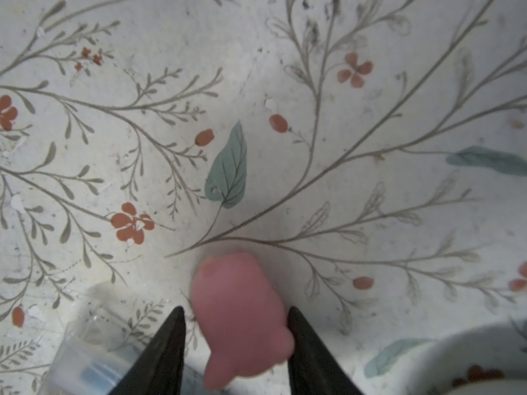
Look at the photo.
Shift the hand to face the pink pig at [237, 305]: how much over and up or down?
2 mm right, 16 mm up
